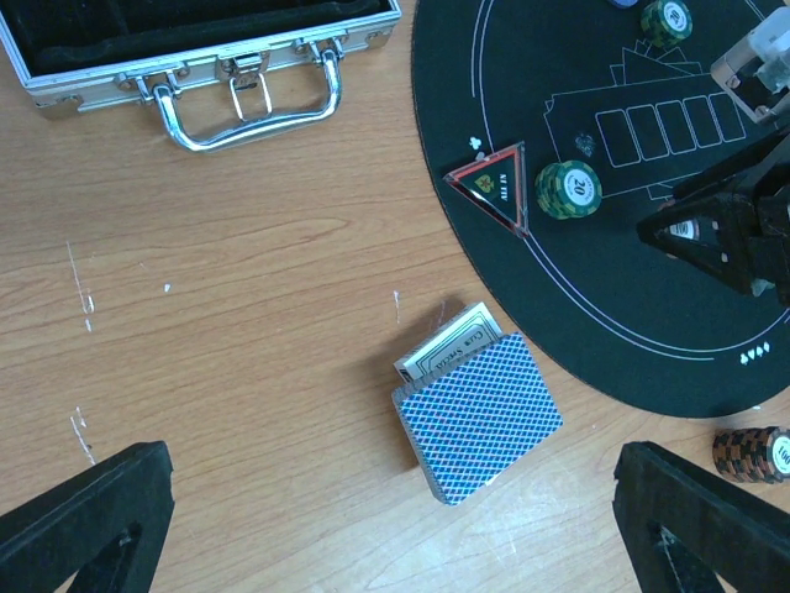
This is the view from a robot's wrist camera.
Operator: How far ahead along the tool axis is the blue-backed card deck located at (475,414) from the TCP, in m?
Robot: about 0.141 m
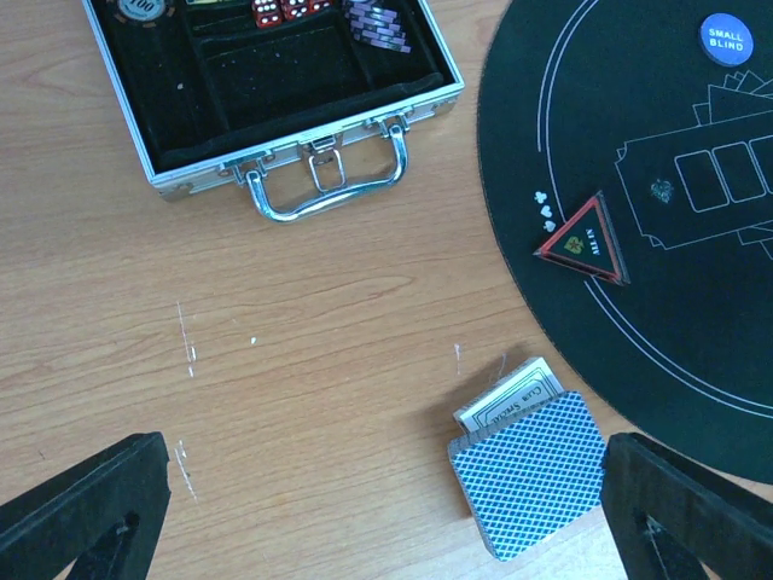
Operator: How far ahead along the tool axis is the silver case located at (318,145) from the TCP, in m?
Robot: about 0.225 m
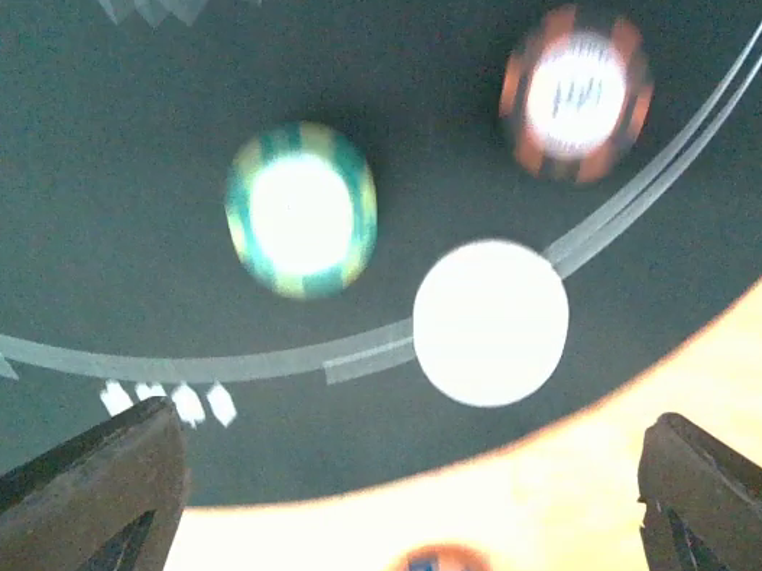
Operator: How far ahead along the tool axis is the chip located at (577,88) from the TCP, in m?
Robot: about 0.086 m
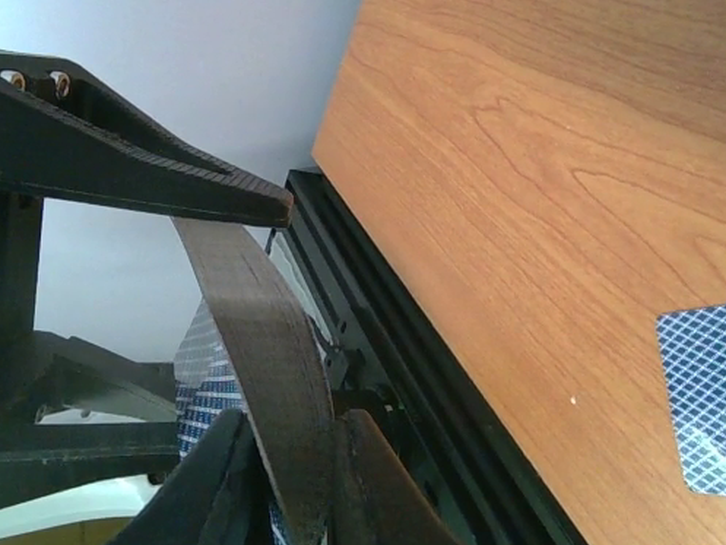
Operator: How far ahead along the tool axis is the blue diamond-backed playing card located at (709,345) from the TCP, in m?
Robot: about 0.094 m
